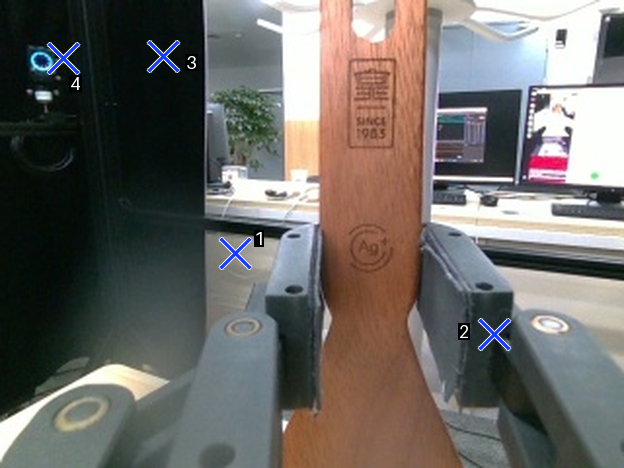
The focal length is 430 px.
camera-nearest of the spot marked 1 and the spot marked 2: the spot marked 2
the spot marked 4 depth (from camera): 1.41 metres
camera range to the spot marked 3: 1.38 metres
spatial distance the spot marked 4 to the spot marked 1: 0.91 metres
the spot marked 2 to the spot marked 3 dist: 1.52 metres
